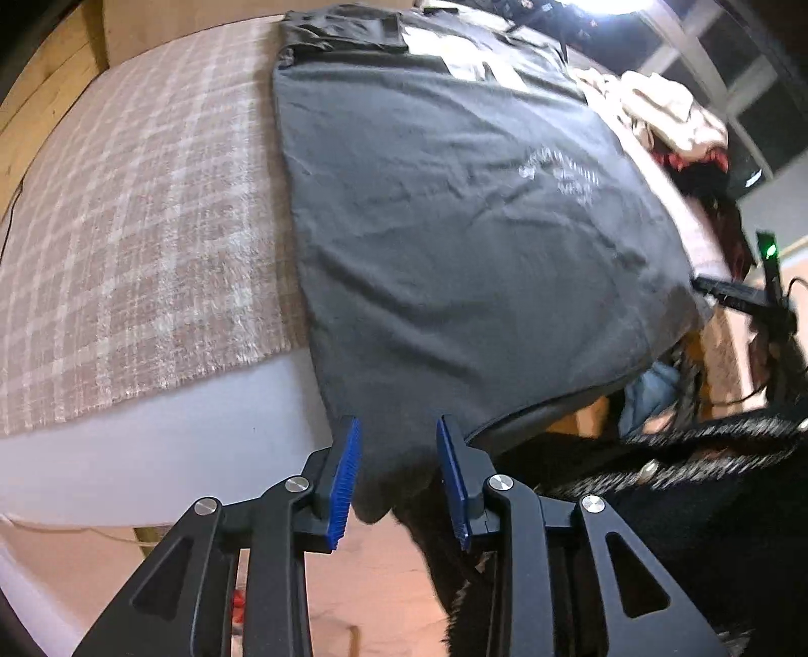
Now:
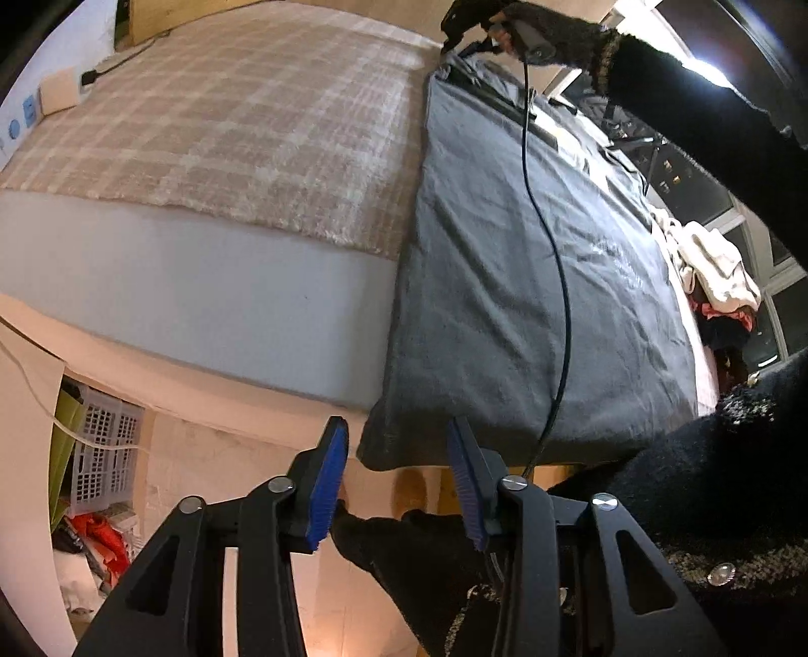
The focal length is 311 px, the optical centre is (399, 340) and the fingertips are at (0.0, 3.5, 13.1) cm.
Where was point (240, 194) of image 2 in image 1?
[156, 362]
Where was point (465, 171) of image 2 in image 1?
[343, 178]
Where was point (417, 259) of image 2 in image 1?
[323, 341]
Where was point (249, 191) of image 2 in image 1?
[161, 354]
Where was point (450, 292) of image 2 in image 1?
[369, 351]
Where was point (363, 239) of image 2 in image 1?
[271, 343]
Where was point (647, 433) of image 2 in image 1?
[640, 351]
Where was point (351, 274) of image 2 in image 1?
[282, 377]
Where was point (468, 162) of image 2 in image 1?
[345, 163]
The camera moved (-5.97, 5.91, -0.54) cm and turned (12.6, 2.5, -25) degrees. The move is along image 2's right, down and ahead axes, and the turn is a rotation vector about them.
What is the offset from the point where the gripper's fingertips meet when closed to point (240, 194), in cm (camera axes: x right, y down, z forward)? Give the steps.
In image 1: (156, 362)
Lens distortion: large, but it has little effect on this depth
Without the rotation = (156, 362) rotated by (-12.6, -2.5, 25) degrees = (132, 318)
Disparity in y = 318 - 194 = 124 px
Pixels from centre = 318 - 340 = -22 px
Depth = (focal length * move down - pixels from centre * move ahead) / disparity = (311 * 5.91 - (-22) * (-0.54)) / 124 = (1838.01 - 11.88) / 124 = 1826.13 / 124 = 14.7 cm
Right of the camera ~ -9.1 cm
Down from the camera ~ -8.3 cm
From the fingertips = (right, down, depth) - fingertips = (-9.1, -8.3, 14.7) - (0.0, 3.5, 13.1) = (-9.1, -11.8, 1.6) cm
If I closed now, would that point be between the fingertips? no
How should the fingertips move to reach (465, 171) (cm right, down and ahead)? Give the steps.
In image 1: (343, 178)
Lens distortion: too large to triangulate
Estimated depth ~ 22.1 cm
Right of the camera ~ 5.3 cm
Down from the camera ~ -13.7 cm
From the fingertips = (right, down, depth) - fingertips = (5.3, -13.7, 22.1) - (0.0, 3.5, 13.1) = (5.3, -17.2, 9.0) cm
If I closed now, would that point be between the fingertips? no
